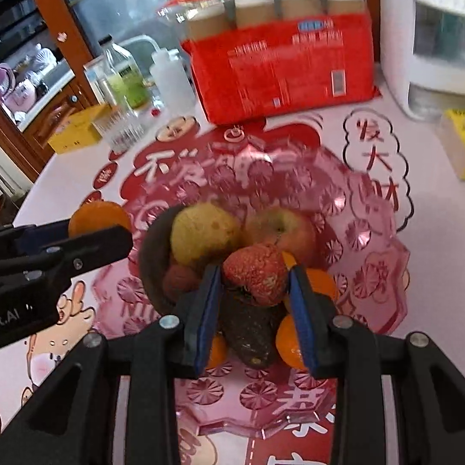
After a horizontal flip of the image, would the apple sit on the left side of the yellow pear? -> yes
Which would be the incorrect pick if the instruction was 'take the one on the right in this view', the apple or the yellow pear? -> the yellow pear
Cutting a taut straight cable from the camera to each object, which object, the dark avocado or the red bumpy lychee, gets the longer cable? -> the dark avocado
